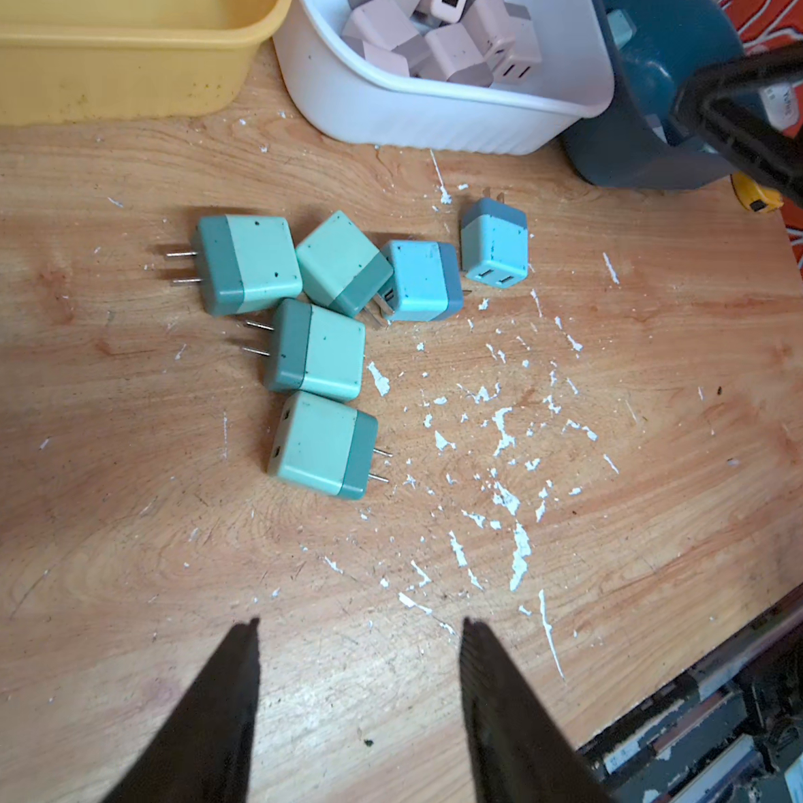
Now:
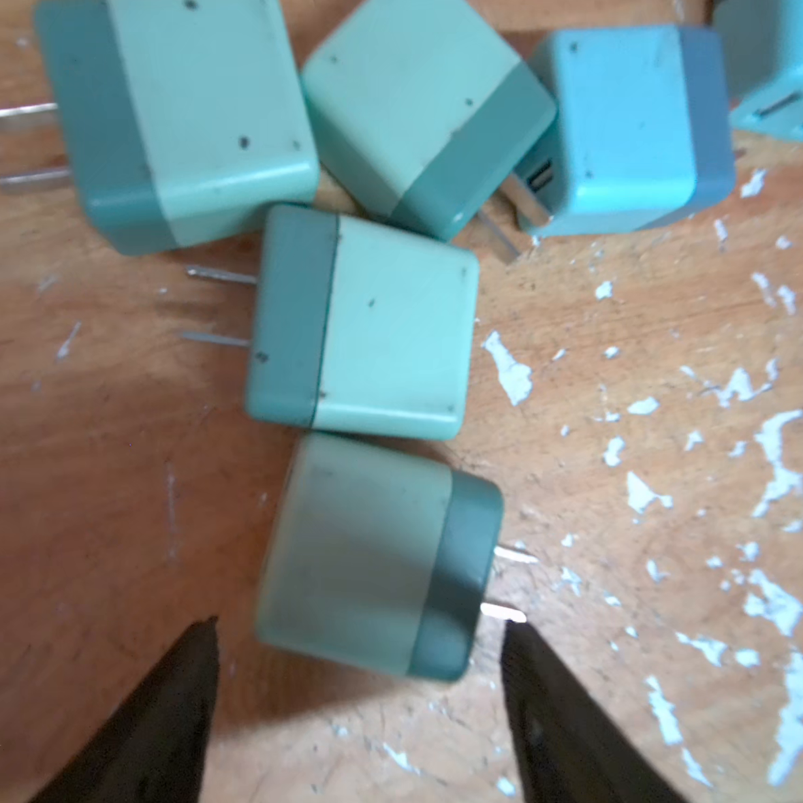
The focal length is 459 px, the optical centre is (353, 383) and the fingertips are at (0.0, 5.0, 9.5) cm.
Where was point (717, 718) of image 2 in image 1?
[483, 554]
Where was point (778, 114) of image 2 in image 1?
[487, 276]
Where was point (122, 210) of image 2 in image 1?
[230, 296]
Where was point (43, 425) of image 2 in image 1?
[167, 390]
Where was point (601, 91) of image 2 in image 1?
[410, 264]
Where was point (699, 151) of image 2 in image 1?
[448, 290]
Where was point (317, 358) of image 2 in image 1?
[304, 358]
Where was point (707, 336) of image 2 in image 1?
[467, 370]
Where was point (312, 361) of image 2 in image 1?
[302, 359]
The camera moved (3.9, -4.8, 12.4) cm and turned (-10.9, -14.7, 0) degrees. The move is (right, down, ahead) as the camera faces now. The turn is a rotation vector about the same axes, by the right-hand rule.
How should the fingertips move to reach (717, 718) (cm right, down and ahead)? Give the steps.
Match in image 1: (483, 554)
Lens distortion: small
With the camera's turn undone = (483, 554) rotated by (10.9, 14.7, 0) degrees = (612, 473)
Shift in y = 473 - 718 = -245 px
Pixels from centre = 473 - 383 = 90 px
Depth = (focal length * move down - pixels from centre * move ahead) / shift = (459 * (-4.8) - 90 * 12.4) / (-245) = (-2203.2 - 1116) / (-245) = -3319.2 / (-245) = 13.5 cm
Right of the camera ~ 10.7 cm
Down from the camera ~ 9.2 cm
Offset = (right, down, depth) - fingertips = (10.7, 9.2, 13.5) - (0.0, 5.0, 9.5) = (10.7, 4.2, 4.0) cm
If I closed now, would that point be between the fingertips? no
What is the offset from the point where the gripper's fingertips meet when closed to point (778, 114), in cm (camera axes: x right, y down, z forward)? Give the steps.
Match in image 1: (487, 276)
Lens distortion: small
With the camera's turn undone = (487, 276) rotated by (10.9, 14.7, 0) degrees = (645, 157)
Shift in x = 645 - 778 = -133 px
Pixels from centre = 645 - 353 = 292 px
Depth = (focal length * move right - pixels from centre * move ahead) / shift = (459 * 3.9 - 292 * 12.4) / (-133) = (1790.1 - 3620.8) / (-133) = -1830.7 / (-133) = 13.8 cm
Right of the camera ~ 12.8 cm
Down from the camera ~ -7.6 cm
Offset = (right, down, depth) - fingertips = (12.8, -7.6, 13.8) - (0.0, 5.0, 9.5) = (12.8, -12.6, 4.3) cm
If I closed now, would that point be between the fingertips? no
